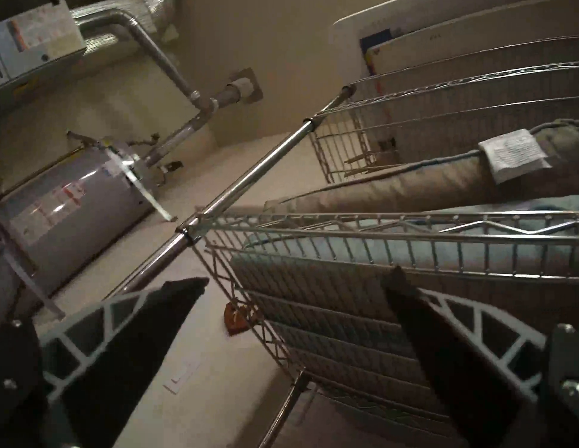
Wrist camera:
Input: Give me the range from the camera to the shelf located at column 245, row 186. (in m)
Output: 0.474
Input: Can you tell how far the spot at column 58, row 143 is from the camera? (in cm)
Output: 196.4
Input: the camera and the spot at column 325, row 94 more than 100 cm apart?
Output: Yep.
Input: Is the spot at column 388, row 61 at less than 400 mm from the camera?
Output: Nope.
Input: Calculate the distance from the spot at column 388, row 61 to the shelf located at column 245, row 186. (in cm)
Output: 52.8
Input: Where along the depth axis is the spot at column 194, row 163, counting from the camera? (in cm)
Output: 290.5
